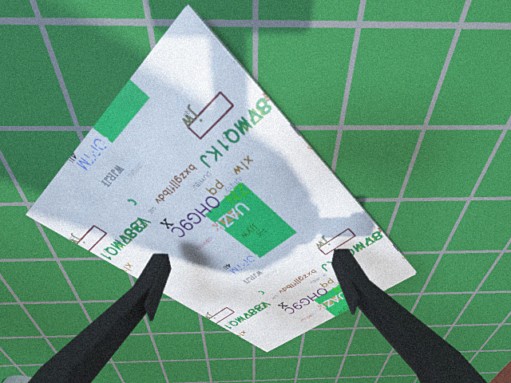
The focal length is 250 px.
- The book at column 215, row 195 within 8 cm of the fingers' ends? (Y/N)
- Y.
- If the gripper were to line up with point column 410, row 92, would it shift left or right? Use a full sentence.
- The side of the gripper that point column 410, row 92 is on is the right.
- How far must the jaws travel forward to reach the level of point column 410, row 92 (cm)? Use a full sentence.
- The forward distance from the fingertips along the tool axis to point column 410, row 92 is 3.6 cm.
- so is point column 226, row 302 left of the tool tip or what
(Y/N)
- Y.
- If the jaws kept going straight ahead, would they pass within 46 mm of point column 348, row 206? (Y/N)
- N.
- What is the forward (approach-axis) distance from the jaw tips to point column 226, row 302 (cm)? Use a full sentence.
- The along-axis distance from the fingertips to point column 226, row 302 works out to 2.2 cm.
